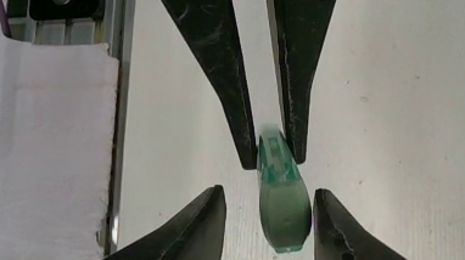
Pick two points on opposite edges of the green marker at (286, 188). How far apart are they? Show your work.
Physical span ≈ 1.3 cm
Edges: (260, 190), (306, 188)
Apparent span = √((306 - 260)² + (190 - 188)²) = 46 px
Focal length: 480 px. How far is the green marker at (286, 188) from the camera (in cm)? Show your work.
Distance from the camera = focal length · physical span / apparent span = 480 · 1.3 / 46 = 13.6 cm
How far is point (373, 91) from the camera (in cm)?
38.4
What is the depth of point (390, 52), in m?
0.386
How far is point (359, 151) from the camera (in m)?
0.379
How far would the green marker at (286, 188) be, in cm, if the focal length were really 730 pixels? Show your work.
Distance from the camera = focal length · physical span / apparent span = 730 · 1.3 / 46 = 20.6 cm
